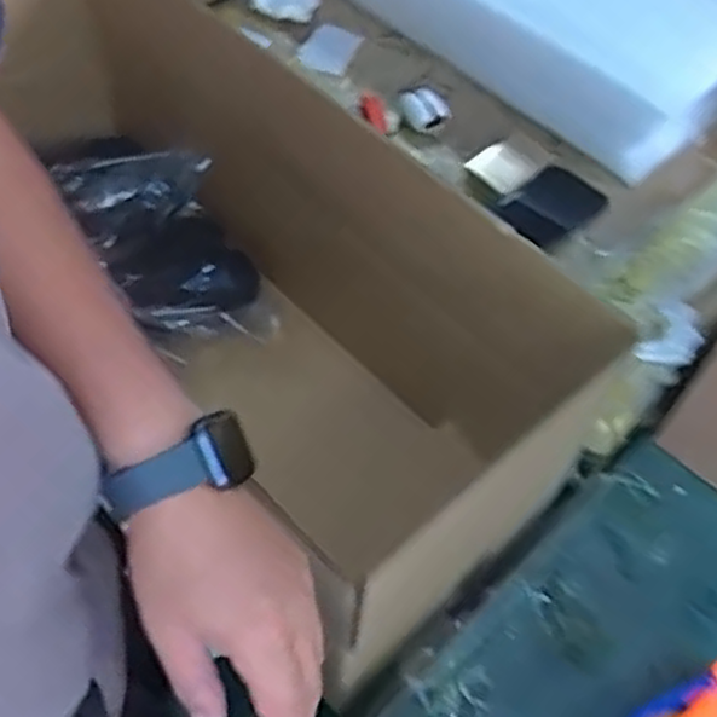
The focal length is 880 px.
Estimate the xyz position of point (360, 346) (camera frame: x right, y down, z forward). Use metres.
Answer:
(0.001, -0.015, 1.039)

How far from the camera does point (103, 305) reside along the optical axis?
43.6 cm

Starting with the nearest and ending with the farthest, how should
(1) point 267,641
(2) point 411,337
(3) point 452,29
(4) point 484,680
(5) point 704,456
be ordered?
(1) point 267,641, (4) point 484,680, (5) point 704,456, (2) point 411,337, (3) point 452,29

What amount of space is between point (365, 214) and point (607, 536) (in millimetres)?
386

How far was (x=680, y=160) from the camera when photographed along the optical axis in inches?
40.70

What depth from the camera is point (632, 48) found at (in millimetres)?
1032

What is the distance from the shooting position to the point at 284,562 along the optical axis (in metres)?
0.442

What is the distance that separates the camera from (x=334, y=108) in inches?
32.44

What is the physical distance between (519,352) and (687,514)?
224 mm

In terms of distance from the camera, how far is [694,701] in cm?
71.0

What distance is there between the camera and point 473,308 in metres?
0.837

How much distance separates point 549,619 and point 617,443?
18.8 centimetres

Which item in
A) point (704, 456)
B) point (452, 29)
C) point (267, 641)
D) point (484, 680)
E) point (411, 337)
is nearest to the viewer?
point (267, 641)

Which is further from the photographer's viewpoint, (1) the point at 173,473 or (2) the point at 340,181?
(2) the point at 340,181

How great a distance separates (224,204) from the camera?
1061 millimetres

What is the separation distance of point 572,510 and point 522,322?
201 millimetres

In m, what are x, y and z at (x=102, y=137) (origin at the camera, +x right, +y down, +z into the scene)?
(-0.347, -0.299, 1.163)

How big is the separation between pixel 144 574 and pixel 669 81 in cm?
86.1

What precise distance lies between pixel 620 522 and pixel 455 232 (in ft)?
1.033

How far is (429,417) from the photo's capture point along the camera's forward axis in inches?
39.38

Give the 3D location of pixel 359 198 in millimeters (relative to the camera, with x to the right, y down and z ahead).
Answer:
(0, -159, 873)

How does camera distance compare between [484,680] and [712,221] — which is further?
[712,221]

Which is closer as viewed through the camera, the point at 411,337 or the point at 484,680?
the point at 484,680
